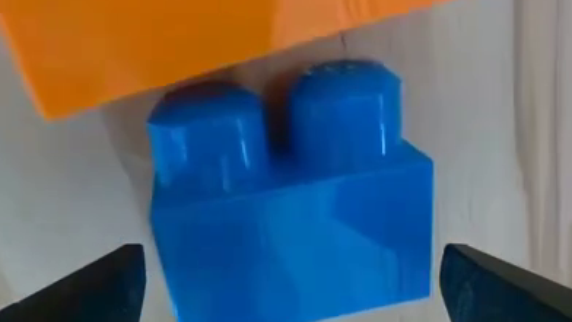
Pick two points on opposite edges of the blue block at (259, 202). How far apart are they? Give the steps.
Actual span ≈ 6.1 cm
Edges: (152, 223), (430, 170)
Apparent span = sqrt((430 - 152)^2 + (223 - 170)^2) = 283 px
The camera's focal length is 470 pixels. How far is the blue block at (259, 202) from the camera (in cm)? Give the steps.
Depth = focal length * actual span / apparent span = 470 * 6.1 / 283 = 10.1 cm
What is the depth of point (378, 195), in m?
0.10
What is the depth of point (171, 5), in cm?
8.1
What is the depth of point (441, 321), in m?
0.17
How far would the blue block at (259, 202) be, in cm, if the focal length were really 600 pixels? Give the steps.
Depth = focal length * actual span / apparent span = 600 * 6.1 / 283 = 12.9 cm
